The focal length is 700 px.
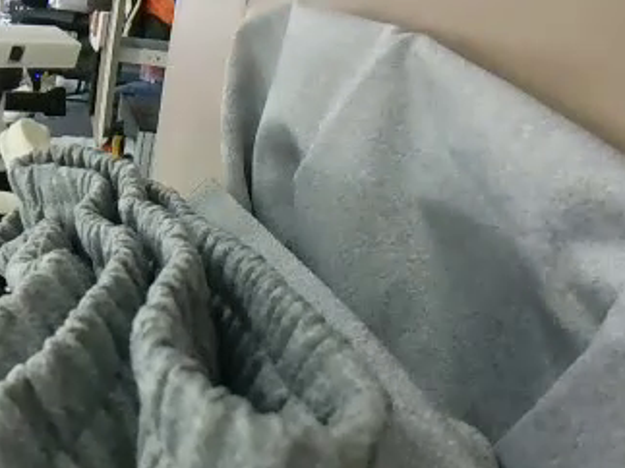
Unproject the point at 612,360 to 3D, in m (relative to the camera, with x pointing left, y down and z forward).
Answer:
(-0.056, 0.022, 0.120)

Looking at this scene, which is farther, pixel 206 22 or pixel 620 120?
pixel 206 22

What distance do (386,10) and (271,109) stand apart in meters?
0.071

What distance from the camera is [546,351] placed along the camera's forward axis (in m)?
0.141

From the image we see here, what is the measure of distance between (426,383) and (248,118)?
159 mm

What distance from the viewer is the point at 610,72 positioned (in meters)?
0.131

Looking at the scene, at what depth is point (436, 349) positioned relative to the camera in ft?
0.587

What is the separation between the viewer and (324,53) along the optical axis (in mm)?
258

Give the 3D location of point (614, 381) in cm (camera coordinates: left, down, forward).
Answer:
(-5.6, 2.5, 11.9)

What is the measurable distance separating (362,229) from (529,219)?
0.072 meters

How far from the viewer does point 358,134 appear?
215 millimetres

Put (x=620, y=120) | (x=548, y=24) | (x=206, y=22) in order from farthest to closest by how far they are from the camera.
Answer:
(x=206, y=22) → (x=548, y=24) → (x=620, y=120)

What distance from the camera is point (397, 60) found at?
20.8 centimetres

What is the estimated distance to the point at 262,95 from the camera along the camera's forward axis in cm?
29.8

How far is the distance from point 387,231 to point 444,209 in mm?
26

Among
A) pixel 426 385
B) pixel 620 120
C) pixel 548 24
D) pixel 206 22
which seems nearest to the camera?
pixel 620 120

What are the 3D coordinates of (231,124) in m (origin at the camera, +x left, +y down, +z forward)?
(0.034, -0.048, 0.302)

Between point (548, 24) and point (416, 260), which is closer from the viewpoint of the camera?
point (548, 24)

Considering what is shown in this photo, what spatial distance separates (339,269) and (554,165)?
9.6cm

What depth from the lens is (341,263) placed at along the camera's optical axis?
0.733 ft

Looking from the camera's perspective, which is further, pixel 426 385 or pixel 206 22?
pixel 206 22

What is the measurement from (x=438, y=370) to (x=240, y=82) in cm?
17.0

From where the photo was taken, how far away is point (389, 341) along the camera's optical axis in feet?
0.653
